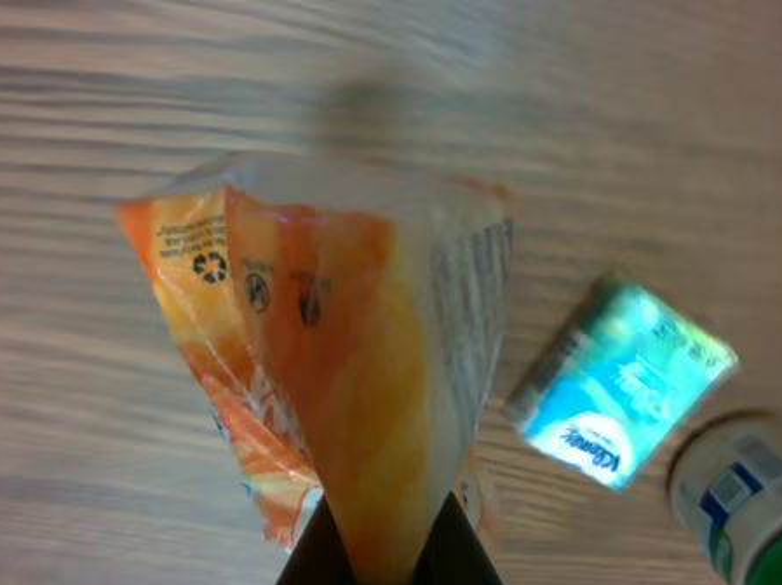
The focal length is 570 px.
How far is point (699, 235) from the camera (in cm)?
22.5
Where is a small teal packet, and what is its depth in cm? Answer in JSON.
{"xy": [631, 364], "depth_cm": 21.5}
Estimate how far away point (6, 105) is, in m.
0.19
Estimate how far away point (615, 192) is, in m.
0.22
